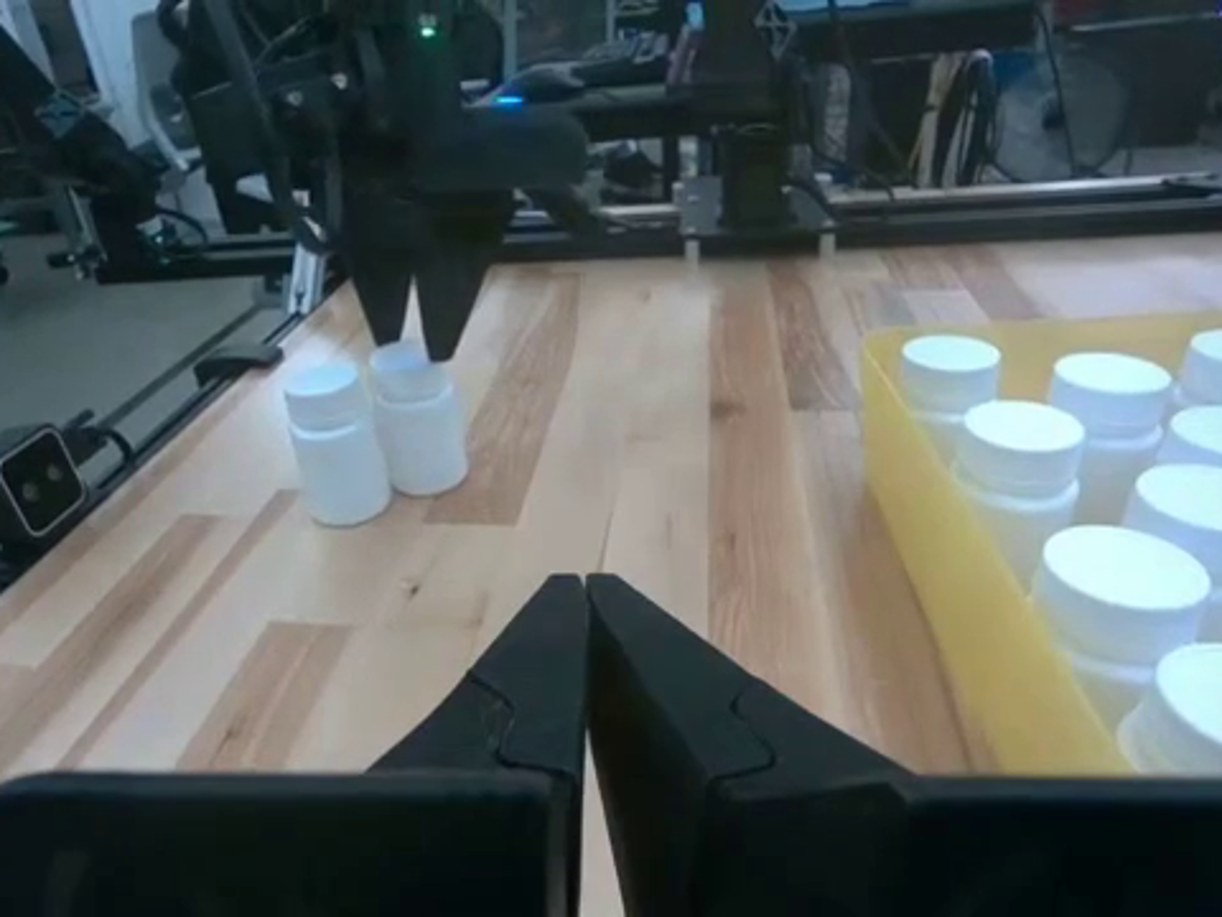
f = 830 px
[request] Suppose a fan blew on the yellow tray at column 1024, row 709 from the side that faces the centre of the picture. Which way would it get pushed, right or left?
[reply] right
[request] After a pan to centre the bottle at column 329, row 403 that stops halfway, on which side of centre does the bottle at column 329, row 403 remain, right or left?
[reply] left
